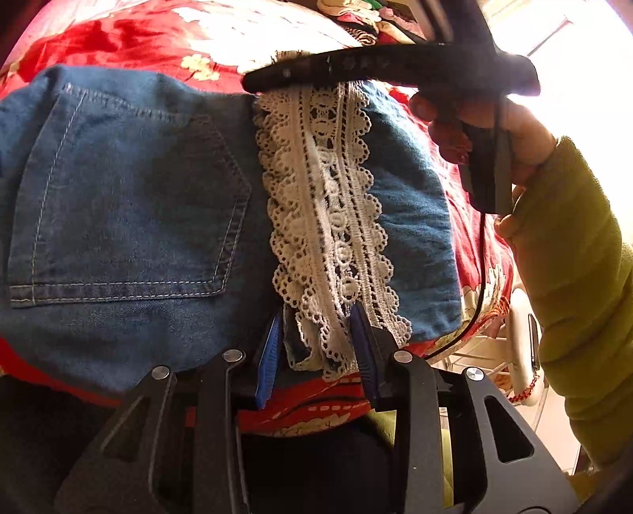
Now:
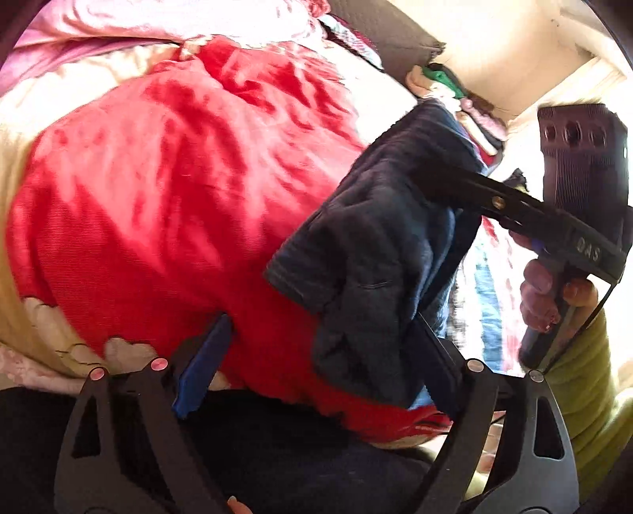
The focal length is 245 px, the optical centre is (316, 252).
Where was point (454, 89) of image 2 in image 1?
[369, 1]
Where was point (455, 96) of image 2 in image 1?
[372, 7]
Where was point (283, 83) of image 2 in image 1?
[88, 45]
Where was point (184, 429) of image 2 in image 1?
on the gripper
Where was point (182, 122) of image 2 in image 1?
out of view
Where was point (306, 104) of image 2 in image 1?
[110, 49]
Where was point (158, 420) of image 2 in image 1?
on the gripper
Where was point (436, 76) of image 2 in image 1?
out of view
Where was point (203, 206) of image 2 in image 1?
out of view
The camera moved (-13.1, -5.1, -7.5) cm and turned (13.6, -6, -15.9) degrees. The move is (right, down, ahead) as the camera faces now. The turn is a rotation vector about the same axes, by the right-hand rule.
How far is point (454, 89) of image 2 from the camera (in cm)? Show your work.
In image 1: (369, 1)
Lens distortion: too large to triangulate
Estimated depth ≈ 135.3 cm
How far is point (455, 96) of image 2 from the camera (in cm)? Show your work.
In image 1: (372, 7)
Lens distortion: too large to triangulate
Estimated depth ≈ 137.4 cm
